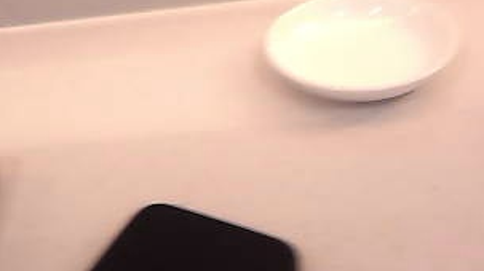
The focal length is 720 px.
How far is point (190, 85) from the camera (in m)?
0.435
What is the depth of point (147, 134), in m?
0.403
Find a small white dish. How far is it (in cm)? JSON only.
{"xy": [366, 43], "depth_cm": 42.8}
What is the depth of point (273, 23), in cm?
47.7
